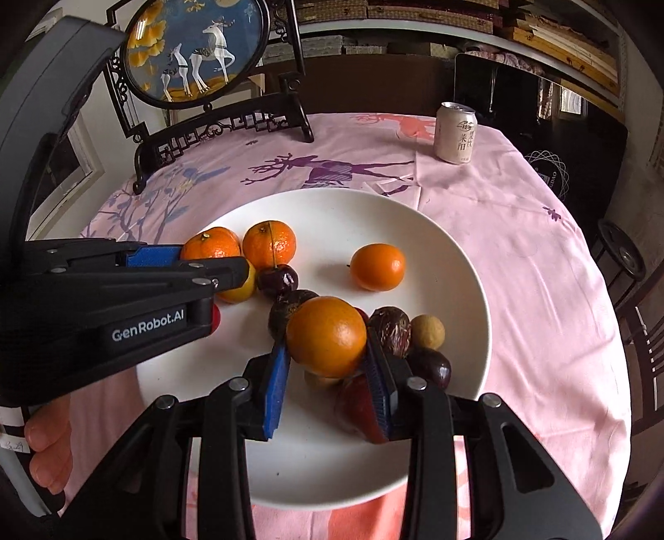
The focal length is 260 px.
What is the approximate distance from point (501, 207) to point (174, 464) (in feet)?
1.13

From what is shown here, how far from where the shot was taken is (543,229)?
0.22m

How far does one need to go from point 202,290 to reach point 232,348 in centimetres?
11.5

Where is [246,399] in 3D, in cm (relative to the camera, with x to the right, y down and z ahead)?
(-2.6, 4.1, 7.1)

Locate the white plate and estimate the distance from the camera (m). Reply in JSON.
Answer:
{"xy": [448, 249], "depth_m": 0.179}

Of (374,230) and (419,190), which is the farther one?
(419,190)

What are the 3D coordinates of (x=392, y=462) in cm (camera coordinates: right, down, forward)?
(3.3, 9.8, 10.1)

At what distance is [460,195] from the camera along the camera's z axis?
26.1 cm

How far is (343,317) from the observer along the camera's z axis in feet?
0.35

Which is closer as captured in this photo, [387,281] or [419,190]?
[387,281]

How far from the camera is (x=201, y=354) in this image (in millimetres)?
170

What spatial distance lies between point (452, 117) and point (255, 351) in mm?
378

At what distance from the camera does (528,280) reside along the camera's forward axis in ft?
0.60

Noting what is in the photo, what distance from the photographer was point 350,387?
0.397 feet

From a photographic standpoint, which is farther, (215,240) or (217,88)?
(217,88)

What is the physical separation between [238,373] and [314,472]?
8.5cm

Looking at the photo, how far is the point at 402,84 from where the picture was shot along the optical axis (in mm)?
797

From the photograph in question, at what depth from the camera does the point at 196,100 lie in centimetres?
36.9
